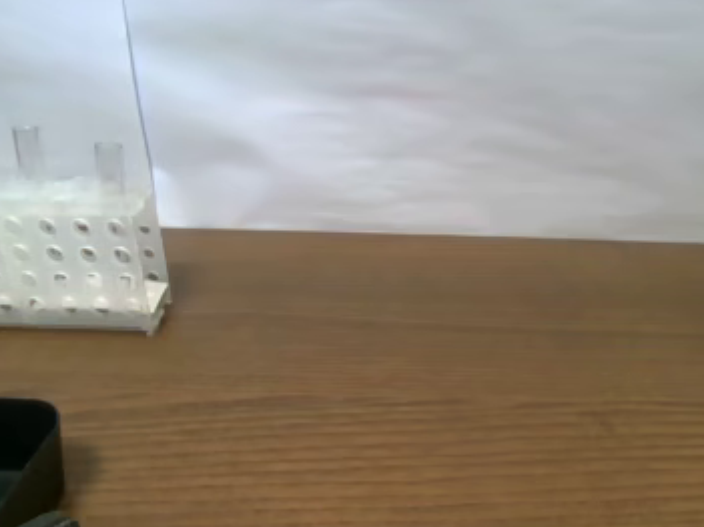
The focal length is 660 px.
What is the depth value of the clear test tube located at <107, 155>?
57.5 centimeters
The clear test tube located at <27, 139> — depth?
56.6 centimeters
